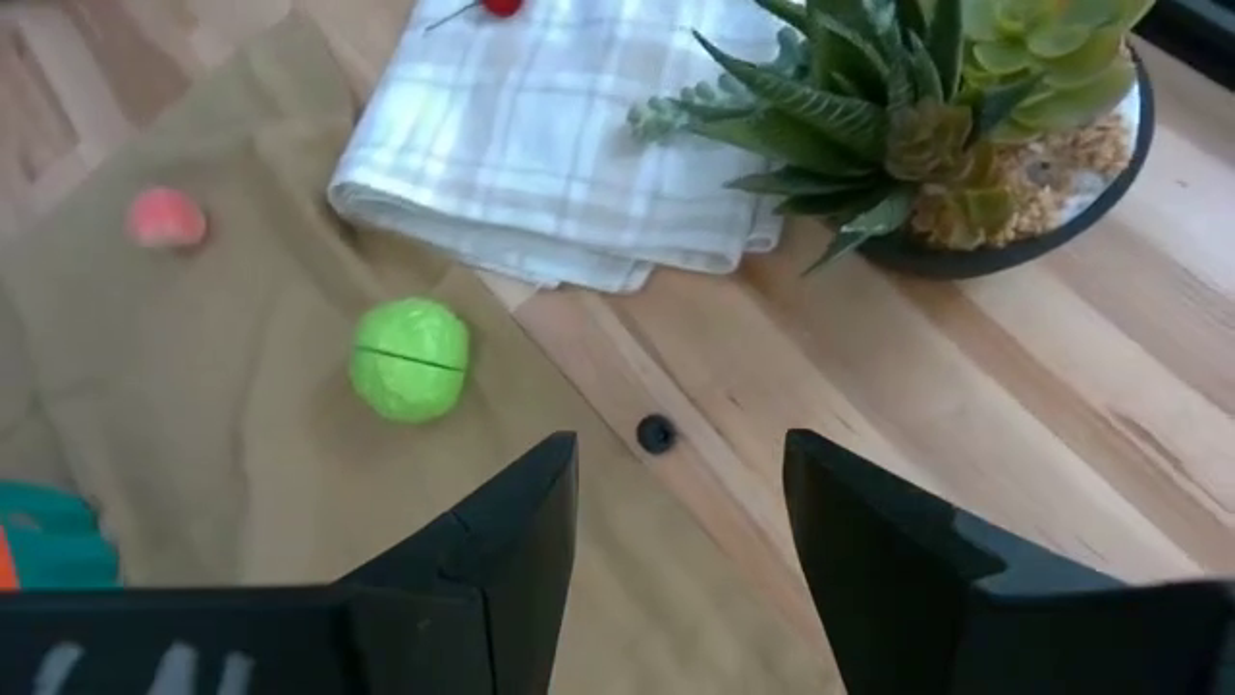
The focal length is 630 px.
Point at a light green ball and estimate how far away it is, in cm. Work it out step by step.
Pixel: (410, 350)
Edges: (401, 419), (418, 299)
Apparent size = √((418 - 401)² + (419 - 299)²) = 121 px
Actual size ≈ 5.0 cm
Depth = focal length · actual size / apparent size = 630 · 5.0 / 121 = 26.0 cm
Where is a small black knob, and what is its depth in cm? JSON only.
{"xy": [653, 433], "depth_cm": 24.9}
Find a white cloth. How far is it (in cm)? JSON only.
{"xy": [494, 165], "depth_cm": 28.1}
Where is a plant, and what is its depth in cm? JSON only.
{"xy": [855, 109], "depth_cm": 17.1}
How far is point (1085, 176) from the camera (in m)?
0.185
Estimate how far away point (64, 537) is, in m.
0.275
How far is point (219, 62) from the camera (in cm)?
37.2
